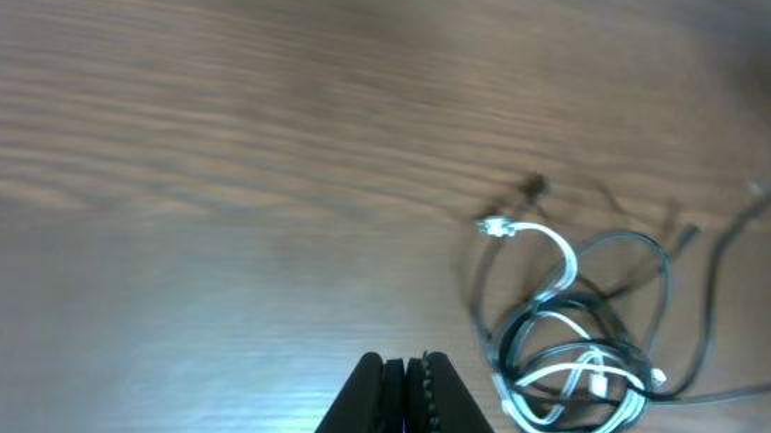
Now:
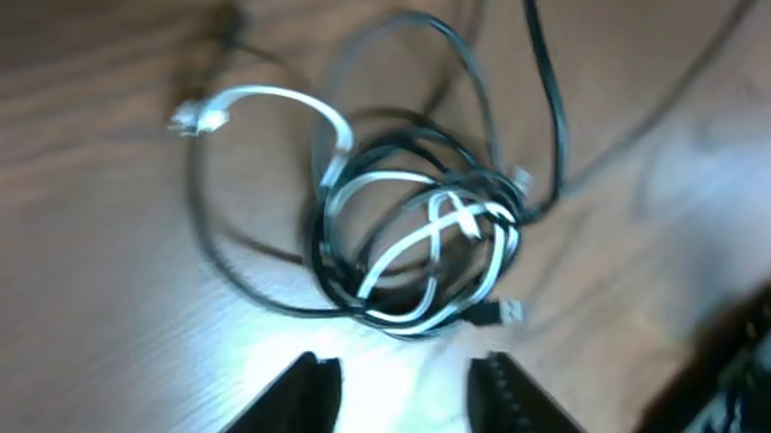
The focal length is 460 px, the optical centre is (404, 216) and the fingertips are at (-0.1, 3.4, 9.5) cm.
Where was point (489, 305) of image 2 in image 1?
out of view
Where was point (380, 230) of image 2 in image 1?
[545, 353]
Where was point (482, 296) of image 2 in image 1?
out of view
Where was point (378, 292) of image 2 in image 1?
[526, 392]
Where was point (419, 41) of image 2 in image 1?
[626, 253]
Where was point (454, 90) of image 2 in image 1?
[631, 293]
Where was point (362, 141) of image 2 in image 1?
[566, 291]
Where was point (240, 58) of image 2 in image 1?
[533, 209]
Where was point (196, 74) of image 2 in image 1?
[507, 204]
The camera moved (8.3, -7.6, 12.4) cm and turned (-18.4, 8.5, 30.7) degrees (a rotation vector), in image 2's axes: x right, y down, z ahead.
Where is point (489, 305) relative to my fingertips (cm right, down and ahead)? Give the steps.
Match in image 1: out of view, so can't triangulate
Depth by eye: about 30.4 cm
Right of the camera = (x - centre x) * depth / focal length = (489 - 404) * 30.4 / 460 = 5.6 cm
Down from the camera = (y - centre y) * depth / focal length = (305 - 216) * 30.4 / 460 = 5.9 cm
Offset = (right, down, depth) - fingertips = (5.6, 5.9, 30.4) - (-0.1, 3.4, 9.5) = (5.7, 2.5, 20.9) cm
Between the fingers? no
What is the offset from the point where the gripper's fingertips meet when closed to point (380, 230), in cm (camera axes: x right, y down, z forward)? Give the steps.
Match in image 1: (545, 353)
Lens distortion: small
Corrected for the turn = (545, 353) rotated by (18.4, -8.5, -30.7) degrees = (483, 138)
Parallax in x = 483 - 380 = 103 px
Pixels from centre = 483 - 404 = 79 px
Depth = (focal length * move right - pixels from centre * move ahead) / parallax = (460 * 8.3 - 79 * 12.4) / 103 = (3818 - 979.6) / 103 = 2838.4 / 103 = 27.6 cm
Right of the camera = (x - centre x) * depth / focal length = (380 - 404) * 27.6 / 460 = -1.4 cm
Down from the camera = (y - centre y) * depth / focal length = (230 - 216) * 27.6 / 460 = 0.8 cm
Offset = (right, down, depth) - fingertips = (-1.4, 0.8, 27.6) - (-0.1, 3.4, 9.5) = (-1.3, -2.6, 18.1) cm
Between the fingers? no
